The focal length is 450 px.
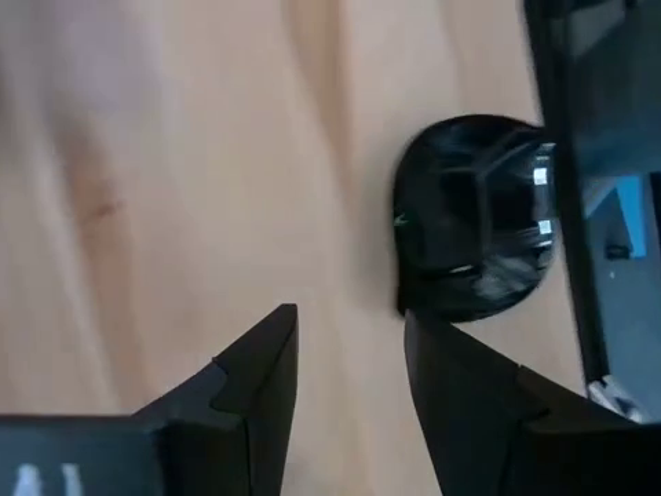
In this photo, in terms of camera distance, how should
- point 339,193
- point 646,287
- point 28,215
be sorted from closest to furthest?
point 28,215
point 339,193
point 646,287

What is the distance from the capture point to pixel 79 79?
0.16 m

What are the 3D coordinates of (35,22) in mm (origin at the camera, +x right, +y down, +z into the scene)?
(-102, -78, 151)

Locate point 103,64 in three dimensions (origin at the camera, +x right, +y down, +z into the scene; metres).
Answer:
(-0.083, -0.067, 0.160)

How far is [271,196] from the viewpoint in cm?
18.4

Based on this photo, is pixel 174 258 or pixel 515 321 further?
pixel 515 321

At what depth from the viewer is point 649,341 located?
4.419 feet

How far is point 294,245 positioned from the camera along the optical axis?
0.19 metres

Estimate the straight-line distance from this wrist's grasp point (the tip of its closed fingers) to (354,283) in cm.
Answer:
8.9

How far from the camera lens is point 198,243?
172 millimetres

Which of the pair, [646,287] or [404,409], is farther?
[646,287]

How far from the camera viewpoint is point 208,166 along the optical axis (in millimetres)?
174

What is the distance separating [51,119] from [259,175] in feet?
0.25

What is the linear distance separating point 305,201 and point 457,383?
12.6 cm

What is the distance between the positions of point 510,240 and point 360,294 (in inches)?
2.89

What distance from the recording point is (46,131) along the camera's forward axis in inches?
5.96

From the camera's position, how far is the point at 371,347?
0.20 metres

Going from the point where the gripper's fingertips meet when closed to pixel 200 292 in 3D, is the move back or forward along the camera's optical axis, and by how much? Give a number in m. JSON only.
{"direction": "forward", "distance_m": 0.062}

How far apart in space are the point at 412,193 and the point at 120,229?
4.83 inches

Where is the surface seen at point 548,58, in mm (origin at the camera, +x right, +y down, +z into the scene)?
(123, -106, 253)

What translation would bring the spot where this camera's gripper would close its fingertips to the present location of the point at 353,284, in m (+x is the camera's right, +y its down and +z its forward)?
(0.003, -0.004, 0.089)

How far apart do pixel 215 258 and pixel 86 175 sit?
0.179 feet

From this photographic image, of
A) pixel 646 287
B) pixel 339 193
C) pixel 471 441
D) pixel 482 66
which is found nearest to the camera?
pixel 471 441

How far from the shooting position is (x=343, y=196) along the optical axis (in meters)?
0.20

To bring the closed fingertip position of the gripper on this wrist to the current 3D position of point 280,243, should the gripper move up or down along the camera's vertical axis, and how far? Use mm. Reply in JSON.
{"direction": "up", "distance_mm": 22}

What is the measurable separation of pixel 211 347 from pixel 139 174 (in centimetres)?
7.1

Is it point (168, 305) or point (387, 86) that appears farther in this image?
point (387, 86)
